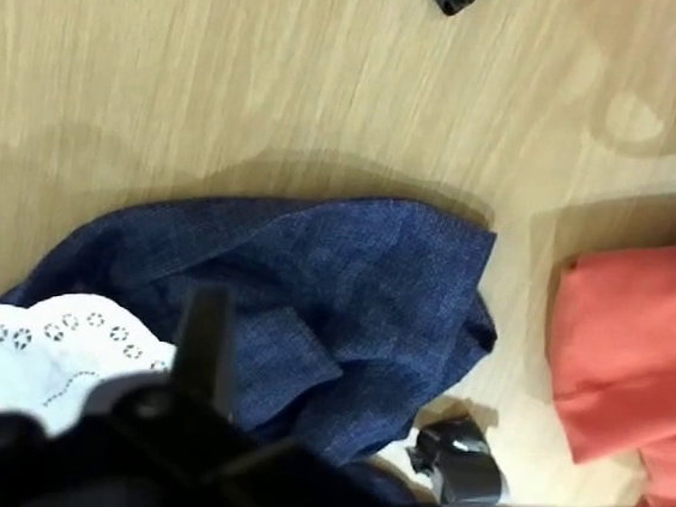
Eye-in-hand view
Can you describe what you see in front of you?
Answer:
I see a light wood-grain surface with a crumpled dark blue cloth in the middle and a folded red item at the right edge. A white piece with a scalloped, perforated edge lies at the left, and a shiny black object sits near the bottom. Part of my dark gripper is blurred in the lower left.
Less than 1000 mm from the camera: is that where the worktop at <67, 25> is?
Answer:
Yes.
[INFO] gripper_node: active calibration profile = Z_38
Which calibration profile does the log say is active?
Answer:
The log says the active calibration profile is Z_38.
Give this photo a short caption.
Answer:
Crumpled fabrics on a wooden surface
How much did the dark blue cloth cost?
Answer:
I can't tell what the dark blue cloth cost from a photo.
